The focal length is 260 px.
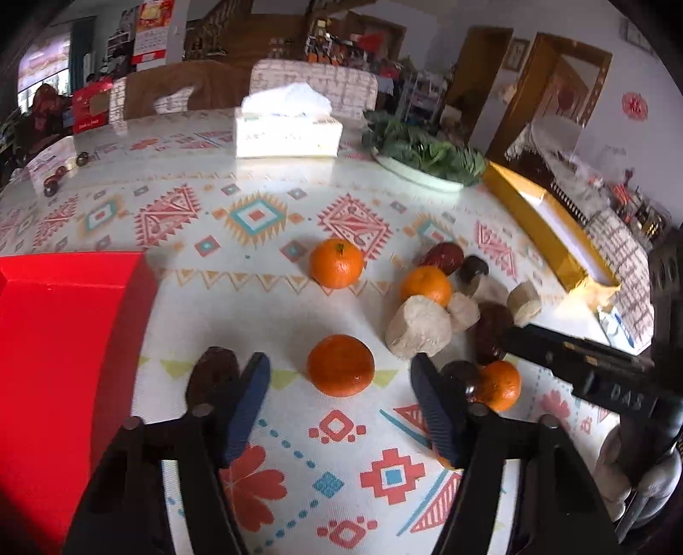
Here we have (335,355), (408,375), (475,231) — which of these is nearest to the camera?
(335,355)

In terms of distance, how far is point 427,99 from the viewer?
2953mm

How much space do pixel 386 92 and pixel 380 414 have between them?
2.998 metres

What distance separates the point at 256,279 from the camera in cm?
18.0

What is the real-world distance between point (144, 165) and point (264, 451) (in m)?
0.371

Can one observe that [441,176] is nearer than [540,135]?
Yes

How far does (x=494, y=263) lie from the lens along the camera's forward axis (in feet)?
0.863

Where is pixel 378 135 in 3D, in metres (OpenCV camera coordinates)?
(0.060, -0.241, 0.363)

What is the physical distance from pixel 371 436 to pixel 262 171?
289 millimetres

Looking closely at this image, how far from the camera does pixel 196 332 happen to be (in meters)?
0.144

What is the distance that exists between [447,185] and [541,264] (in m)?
0.185

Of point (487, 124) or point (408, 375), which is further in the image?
point (487, 124)

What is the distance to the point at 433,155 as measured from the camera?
32.9cm

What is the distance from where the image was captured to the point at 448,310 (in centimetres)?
17.8

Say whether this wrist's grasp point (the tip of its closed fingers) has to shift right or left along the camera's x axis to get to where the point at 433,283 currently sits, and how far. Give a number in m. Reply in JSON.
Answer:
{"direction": "right", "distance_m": 0.062}

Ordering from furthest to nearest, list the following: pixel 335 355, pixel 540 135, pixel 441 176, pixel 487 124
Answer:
pixel 487 124 > pixel 540 135 > pixel 441 176 > pixel 335 355

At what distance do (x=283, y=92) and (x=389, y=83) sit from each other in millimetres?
2685

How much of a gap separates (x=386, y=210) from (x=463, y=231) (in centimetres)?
10.2

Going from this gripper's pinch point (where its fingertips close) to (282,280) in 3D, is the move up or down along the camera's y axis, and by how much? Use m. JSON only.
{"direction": "up", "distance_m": 0.040}

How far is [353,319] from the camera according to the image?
0.176 meters

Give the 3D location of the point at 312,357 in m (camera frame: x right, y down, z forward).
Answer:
(-0.014, 0.035, 0.129)

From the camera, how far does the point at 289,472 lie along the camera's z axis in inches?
4.20

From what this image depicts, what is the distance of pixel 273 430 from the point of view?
0.393 ft

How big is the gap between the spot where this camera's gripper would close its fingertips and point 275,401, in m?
0.044

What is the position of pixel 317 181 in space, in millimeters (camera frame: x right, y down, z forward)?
(-27, -124, 288)

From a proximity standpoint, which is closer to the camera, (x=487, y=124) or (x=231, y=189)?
(x=231, y=189)

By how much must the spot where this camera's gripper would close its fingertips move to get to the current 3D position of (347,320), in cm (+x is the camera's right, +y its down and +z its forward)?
(0.5, -1.3, 4.4)
